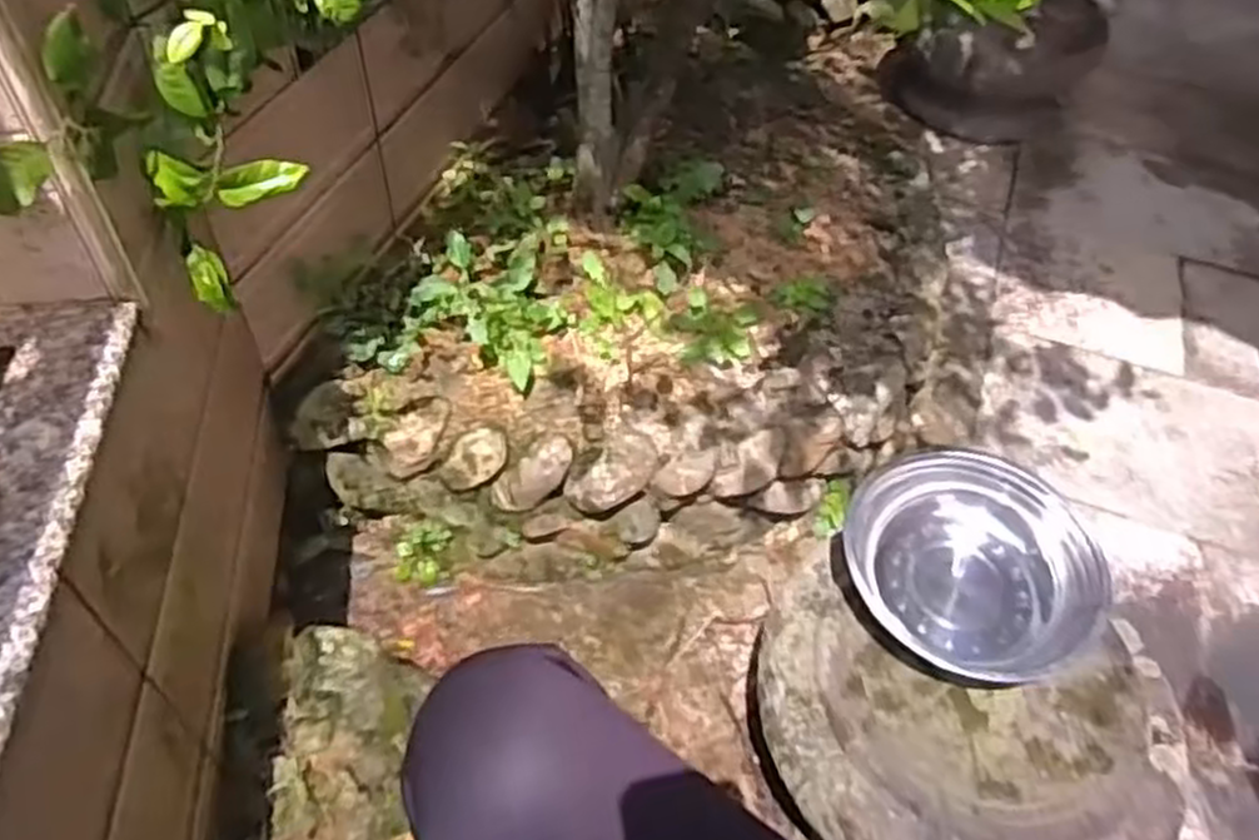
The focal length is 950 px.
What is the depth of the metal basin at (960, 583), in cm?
95.0
